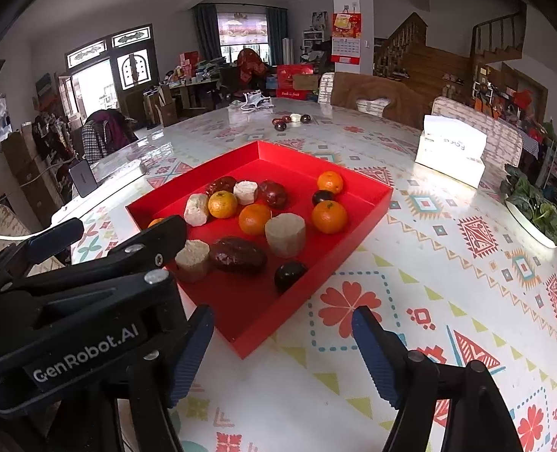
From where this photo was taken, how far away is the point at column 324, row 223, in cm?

About 22.0 centimeters.

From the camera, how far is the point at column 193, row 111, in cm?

About 355.6 centimeters.

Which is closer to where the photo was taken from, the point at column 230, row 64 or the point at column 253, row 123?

The point at column 253, row 123.

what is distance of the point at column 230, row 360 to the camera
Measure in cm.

About 14.5 centimeters.

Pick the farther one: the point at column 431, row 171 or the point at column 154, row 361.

The point at column 431, row 171.

